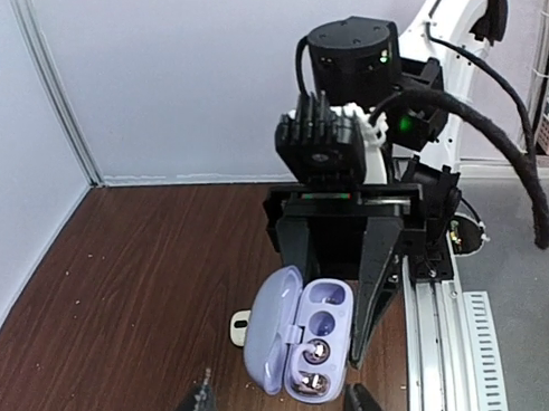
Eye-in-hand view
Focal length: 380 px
Checking point (404, 140) against point (202, 135), the farther from the camera turns out to be point (202, 135).
Between point (102, 270) and point (322, 76), the nearer to the camera turns out to be point (322, 76).
The range from the camera to point (39, 341) is 534 mm.
The photo places point (445, 192) at a depth of 471 mm.
Along the camera's viewing axis, point (209, 369) is 474 mm out.
